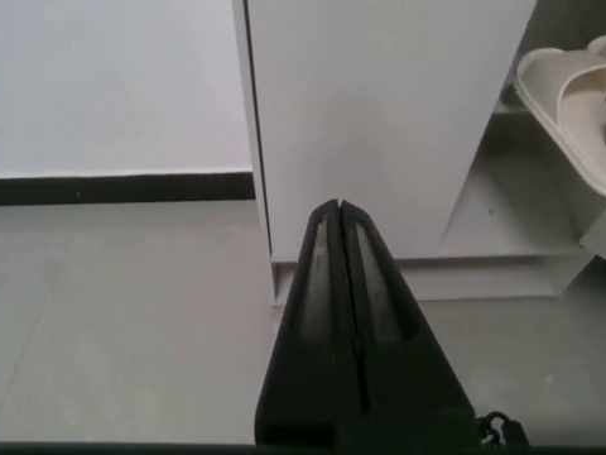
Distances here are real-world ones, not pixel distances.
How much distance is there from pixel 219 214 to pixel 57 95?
308 millimetres

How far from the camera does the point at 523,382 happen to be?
0.591 m

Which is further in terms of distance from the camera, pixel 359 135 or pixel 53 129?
pixel 53 129

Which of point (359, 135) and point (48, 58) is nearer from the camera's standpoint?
point (359, 135)

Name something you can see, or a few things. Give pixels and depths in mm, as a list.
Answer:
- floor (92, 315): 637 mm

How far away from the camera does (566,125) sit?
14.17 inches

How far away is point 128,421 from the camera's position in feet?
1.788

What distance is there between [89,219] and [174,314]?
26.2 centimetres

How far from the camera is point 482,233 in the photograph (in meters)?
0.578

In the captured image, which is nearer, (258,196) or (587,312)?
(258,196)

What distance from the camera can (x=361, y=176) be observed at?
1.424 ft

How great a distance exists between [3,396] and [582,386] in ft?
2.698

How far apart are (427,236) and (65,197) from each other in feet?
2.072

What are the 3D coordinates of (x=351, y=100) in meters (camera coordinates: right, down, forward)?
(0.043, -0.112, 0.365)

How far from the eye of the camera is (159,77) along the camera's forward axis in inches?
23.67

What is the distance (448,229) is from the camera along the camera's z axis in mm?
577

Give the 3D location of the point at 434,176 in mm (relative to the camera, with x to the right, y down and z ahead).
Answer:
(140, -55, 440)

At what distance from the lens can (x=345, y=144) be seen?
402mm
